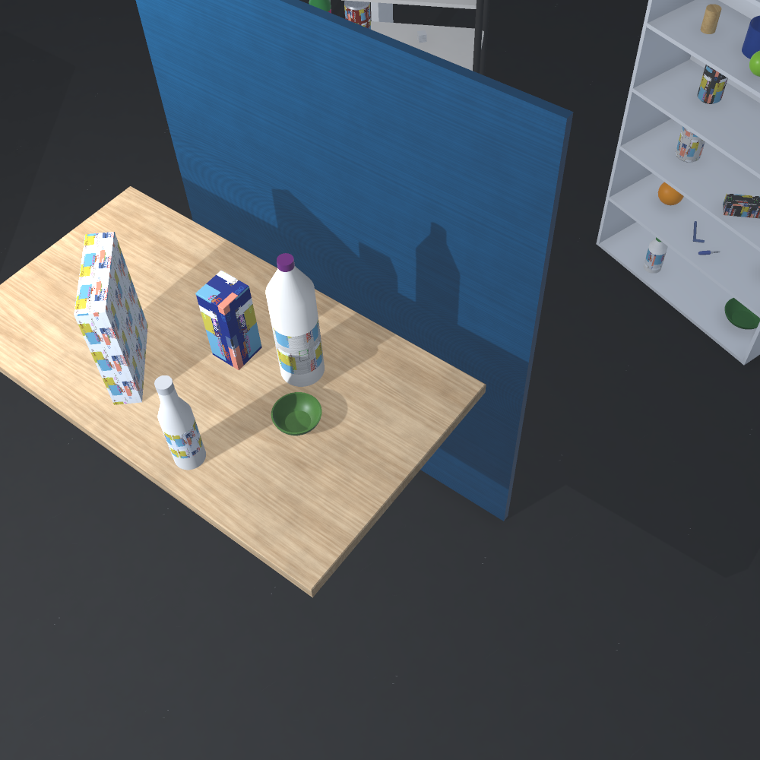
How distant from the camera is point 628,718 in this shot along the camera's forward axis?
219.9cm

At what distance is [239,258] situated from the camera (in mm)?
2051

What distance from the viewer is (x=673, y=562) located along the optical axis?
2.434 m

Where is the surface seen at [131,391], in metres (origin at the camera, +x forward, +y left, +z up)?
(1.790, 0.478, -0.021)

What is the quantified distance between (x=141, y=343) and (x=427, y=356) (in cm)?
57.3

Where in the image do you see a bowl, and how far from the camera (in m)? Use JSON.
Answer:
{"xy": [296, 413], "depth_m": 1.790}

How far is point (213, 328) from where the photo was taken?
179.8 centimetres

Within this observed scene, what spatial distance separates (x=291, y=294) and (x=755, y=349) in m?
1.710

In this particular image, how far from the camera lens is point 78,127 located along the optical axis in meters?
3.603

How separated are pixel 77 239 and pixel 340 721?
1277 millimetres

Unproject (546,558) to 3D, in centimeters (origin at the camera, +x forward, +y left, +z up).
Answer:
(245.1, -43.7, -47.1)

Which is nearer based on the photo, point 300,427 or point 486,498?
point 300,427

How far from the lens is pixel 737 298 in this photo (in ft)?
8.844

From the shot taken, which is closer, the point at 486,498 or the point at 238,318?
the point at 238,318

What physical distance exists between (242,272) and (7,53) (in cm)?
254.5

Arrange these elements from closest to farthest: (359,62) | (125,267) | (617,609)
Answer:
(359,62) < (125,267) < (617,609)

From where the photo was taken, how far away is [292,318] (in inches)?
65.75

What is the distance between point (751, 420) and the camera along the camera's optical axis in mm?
2692
